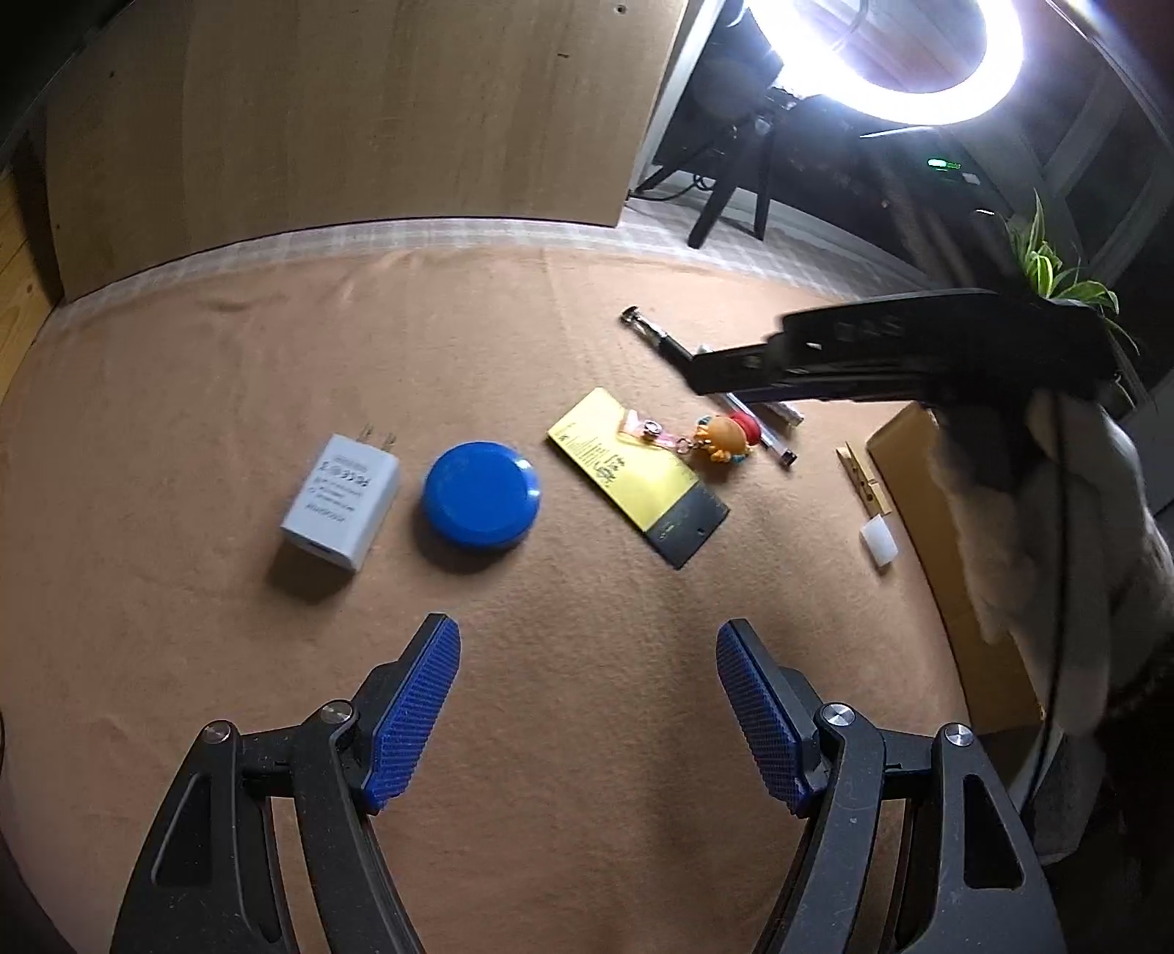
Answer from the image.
Operator: If a tool sweeps the wooden clip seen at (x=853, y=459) rightward in the camera image, does the wooden clip get closer to the blue lid?
Robot: no
Operator: If a bug swapped left and right in a detector, which object would it wrongly call the left one, the blue lid or the wooden clip?
Robot: the wooden clip
Operator: The white charger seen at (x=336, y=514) would vanish from the frame earliest under a pan in which direction, left or right?
Robot: right
Operator: A time-of-flight sensor at the camera times light round trips. Which gives the shorter round trip: the wooden clip or the white charger?
Robot: the white charger
